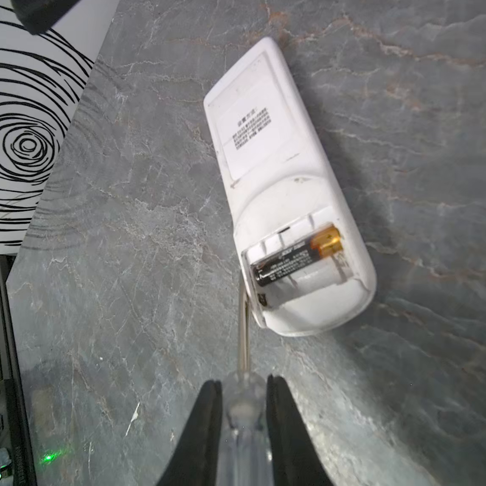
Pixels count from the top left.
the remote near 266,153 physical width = 5.4cm
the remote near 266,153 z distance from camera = 14.3cm
